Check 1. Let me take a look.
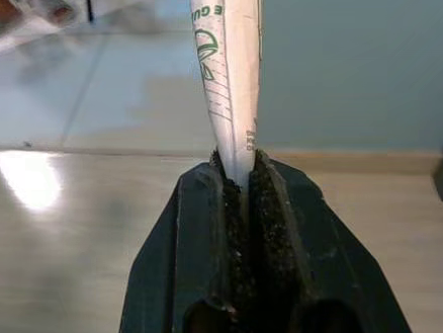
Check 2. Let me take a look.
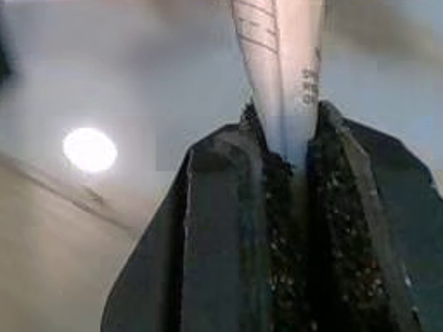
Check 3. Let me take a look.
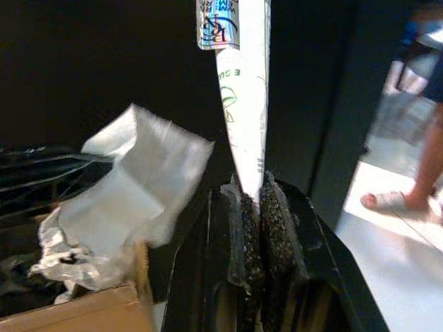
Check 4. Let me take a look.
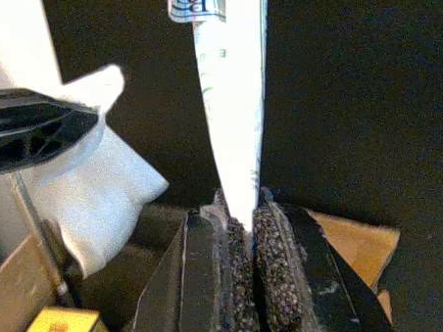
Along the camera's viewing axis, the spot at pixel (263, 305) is 7.4 centimeters out.
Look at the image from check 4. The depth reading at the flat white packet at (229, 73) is 9.1 centimeters.
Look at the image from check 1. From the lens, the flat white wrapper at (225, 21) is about 9.1 centimeters away.
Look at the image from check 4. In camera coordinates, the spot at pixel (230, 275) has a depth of 7.0 centimeters.
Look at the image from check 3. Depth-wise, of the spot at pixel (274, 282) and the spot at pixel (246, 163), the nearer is the spot at pixel (274, 282).
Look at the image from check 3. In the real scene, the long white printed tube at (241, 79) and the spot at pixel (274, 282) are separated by 6.1 centimeters, point to point.
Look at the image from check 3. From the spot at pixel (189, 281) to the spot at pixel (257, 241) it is 1.8 centimeters.
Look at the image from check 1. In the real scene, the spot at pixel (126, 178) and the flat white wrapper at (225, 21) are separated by 94.0 centimeters, point to point.
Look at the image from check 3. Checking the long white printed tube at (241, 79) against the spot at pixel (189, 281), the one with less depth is the spot at pixel (189, 281).
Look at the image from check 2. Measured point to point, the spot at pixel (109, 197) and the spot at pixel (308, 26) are 94.4 centimeters apart.
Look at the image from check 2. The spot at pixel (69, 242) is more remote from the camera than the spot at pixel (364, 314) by 90.8 centimeters.
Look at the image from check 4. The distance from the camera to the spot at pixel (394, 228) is 42.8 centimeters.
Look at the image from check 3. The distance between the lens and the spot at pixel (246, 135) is 9.1 centimeters.
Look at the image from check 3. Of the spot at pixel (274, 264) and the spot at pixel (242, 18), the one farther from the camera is the spot at pixel (242, 18).
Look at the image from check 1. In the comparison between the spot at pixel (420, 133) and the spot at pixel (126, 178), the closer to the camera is the spot at pixel (420, 133).
